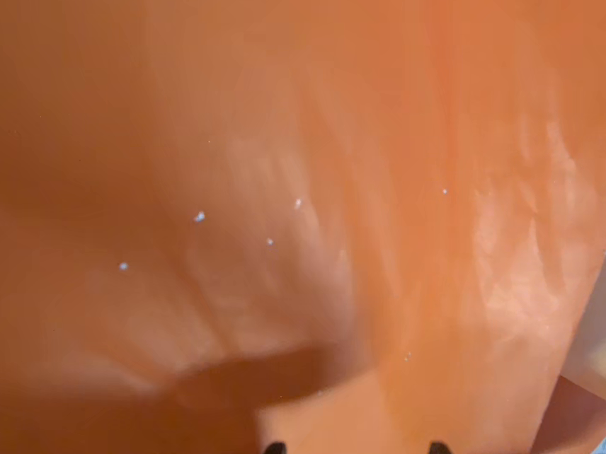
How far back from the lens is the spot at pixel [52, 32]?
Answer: ~60 mm
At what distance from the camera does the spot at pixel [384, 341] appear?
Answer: ~123 mm
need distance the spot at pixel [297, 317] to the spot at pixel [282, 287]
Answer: ~9 mm
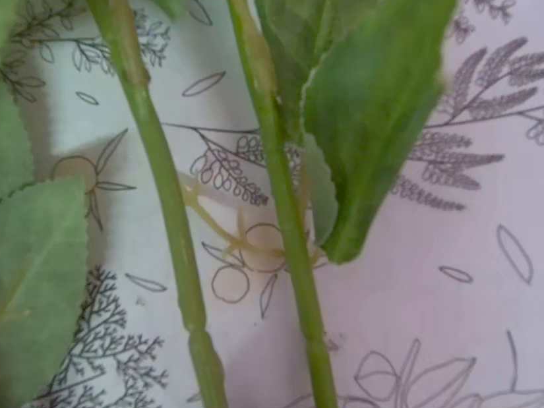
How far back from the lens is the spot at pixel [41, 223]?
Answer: ~91 mm
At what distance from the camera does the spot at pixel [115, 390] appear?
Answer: ~101 mm
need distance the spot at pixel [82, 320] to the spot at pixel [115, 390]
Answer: ~17 mm
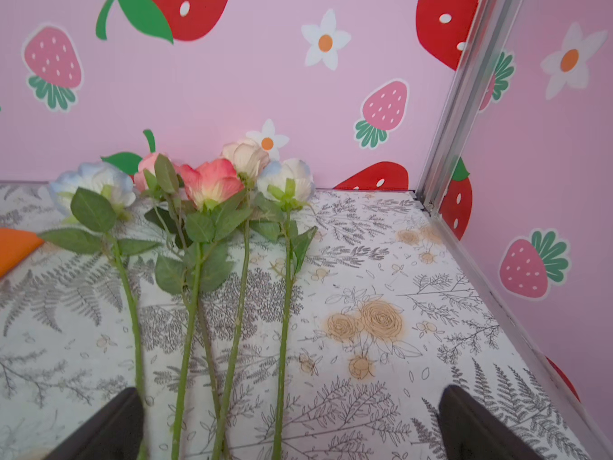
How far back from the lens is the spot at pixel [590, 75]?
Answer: ~311 mm
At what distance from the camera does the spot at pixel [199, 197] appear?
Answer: ~358 mm
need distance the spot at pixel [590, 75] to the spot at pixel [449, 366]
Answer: ~297 mm
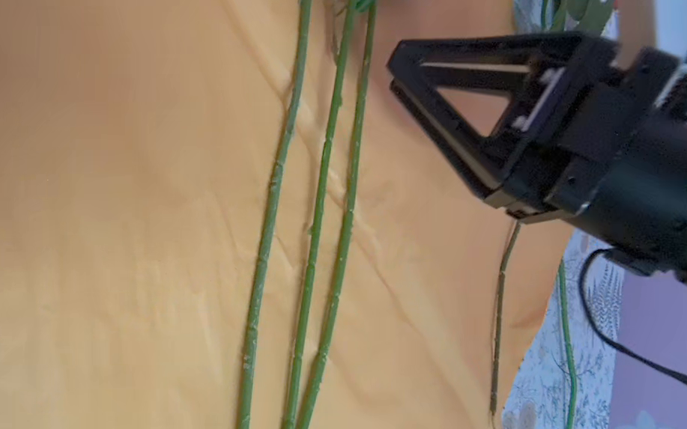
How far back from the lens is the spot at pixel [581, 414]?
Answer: ~653 mm
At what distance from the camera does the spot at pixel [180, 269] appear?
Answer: ~230 mm
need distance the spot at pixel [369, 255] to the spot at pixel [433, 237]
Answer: ~76 mm
